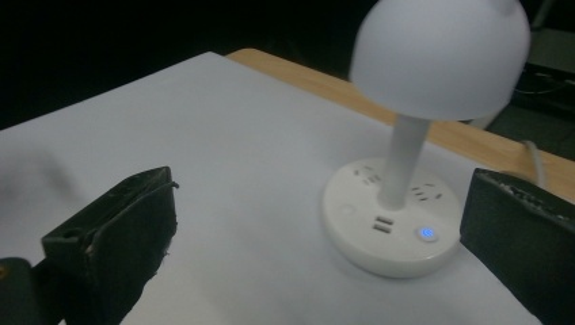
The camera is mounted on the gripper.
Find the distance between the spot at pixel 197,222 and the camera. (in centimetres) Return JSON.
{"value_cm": 28.4}

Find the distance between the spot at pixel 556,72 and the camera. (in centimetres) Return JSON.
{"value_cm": 160.1}

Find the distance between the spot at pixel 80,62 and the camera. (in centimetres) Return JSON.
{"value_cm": 61.8}

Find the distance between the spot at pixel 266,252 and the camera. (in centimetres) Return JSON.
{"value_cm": 25.7}

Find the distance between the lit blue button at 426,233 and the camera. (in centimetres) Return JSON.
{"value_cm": 22.7}

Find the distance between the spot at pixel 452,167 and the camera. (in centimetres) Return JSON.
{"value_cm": 32.5}

